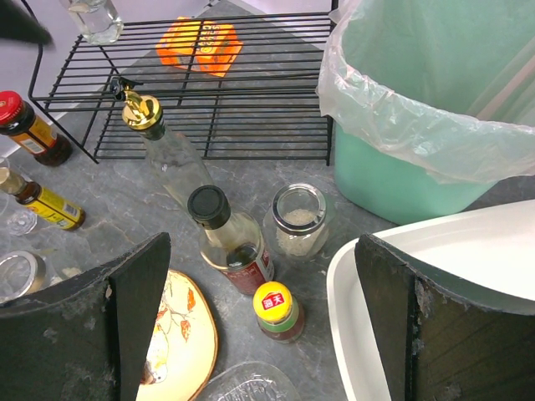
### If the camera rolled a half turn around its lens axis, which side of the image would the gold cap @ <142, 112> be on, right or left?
Right.

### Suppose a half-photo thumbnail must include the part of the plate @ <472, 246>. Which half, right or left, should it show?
Right.

